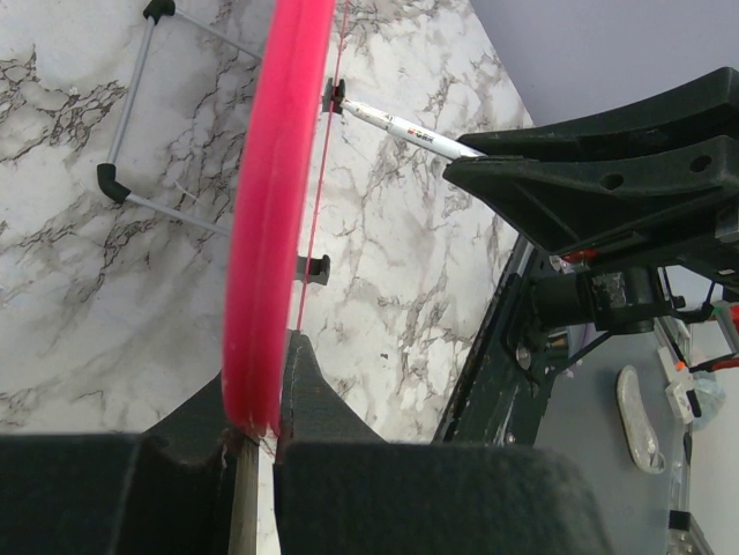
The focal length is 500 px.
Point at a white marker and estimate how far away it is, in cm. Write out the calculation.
Position in the image: (427, 139)
Endpoints: (341, 103), (469, 157)
Apparent size = sqrt((469 - 341)**2 + (157 - 103)**2) = 139 px
Actual size ~ 7.5 cm
Distance = focal length * actual size / apparent size = 500 * 7.5 / 139 = 27.0 cm
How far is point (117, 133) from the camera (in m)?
0.311
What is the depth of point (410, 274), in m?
0.475
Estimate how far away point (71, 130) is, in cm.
29.3
